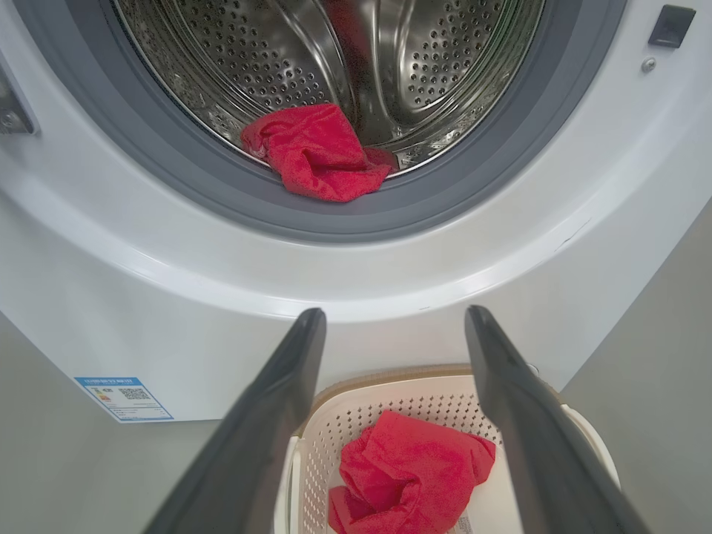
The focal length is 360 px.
From the viewpoint of this photo, the spot at pixel (533, 117) is 24.7 centimetres away.
The extra depth of the spot at pixel (431, 340) over the spot at pixel (242, 162) is 5.1 centimetres.
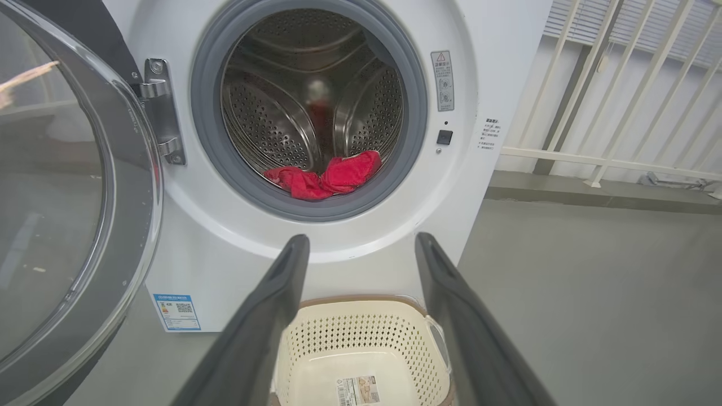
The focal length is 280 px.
From the viewpoint of this photo, the spot at pixel (117, 175) is 26.2 centimetres away.
The extra depth of the spot at pixel (438, 146) over the spot at pixel (252, 16) is 12.3 centimetres.
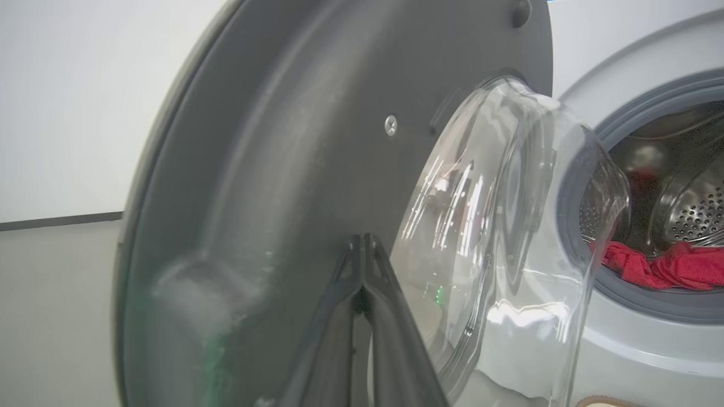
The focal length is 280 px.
From the viewpoint of this photo, the spot at pixel (620, 129) is 35.2 centimetres away.
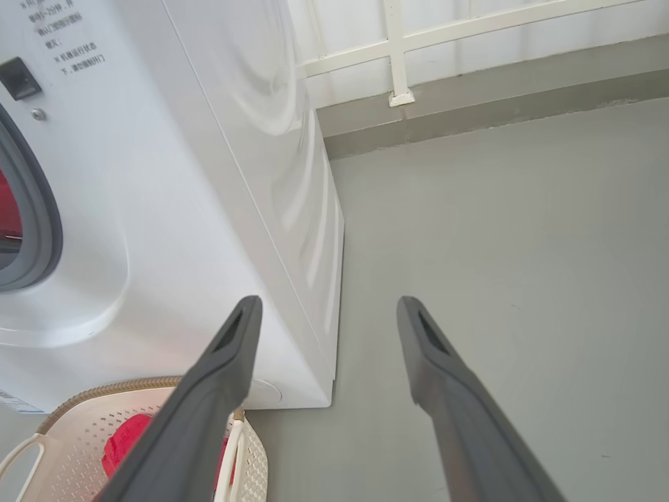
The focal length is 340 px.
From the viewpoint of this photo, the spot at pixel (460, 44) is 116.0 centimetres away.
